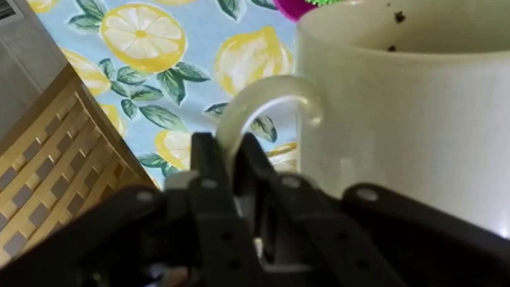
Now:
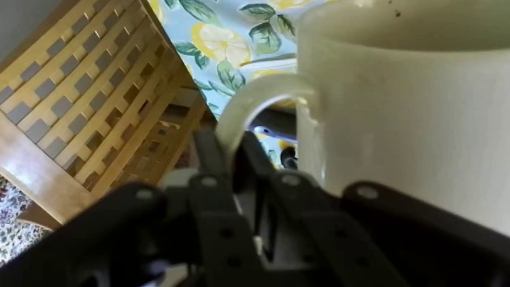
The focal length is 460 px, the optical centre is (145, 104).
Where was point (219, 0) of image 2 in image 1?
[182, 104]
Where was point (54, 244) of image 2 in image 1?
on the gripper
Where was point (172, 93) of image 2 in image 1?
hidden
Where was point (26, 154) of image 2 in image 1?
out of view
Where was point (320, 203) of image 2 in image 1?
on the gripper
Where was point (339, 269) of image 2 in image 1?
on the gripper
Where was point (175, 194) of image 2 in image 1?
on the gripper
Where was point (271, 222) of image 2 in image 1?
on the gripper
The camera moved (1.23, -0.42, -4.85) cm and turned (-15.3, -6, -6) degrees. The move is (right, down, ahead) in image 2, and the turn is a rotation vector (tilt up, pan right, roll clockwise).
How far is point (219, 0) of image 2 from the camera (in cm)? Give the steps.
Same point in image 1: (182, 104)
Lens distortion: small
Corrected for the turn = (182, 104) rotated by (15.3, 6, 6) degrees = (240, -16)
Shift in x = 240 - 219 = 21 px
Pixels from centre = 240 - 145 = 95 px
Depth = (focal length × move right - pixels from centre × move ahead) / shift = (460 × 1.23 - 95 × (-4.85)) / 21 = (565.8 - (-460.75)) / 21 = 1026.55 / 21 = 48.9 cm
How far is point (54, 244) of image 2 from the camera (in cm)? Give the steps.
Same point in image 1: it moves with the camera, so can't triangulate
Estimated depth ≈ 9.9 cm
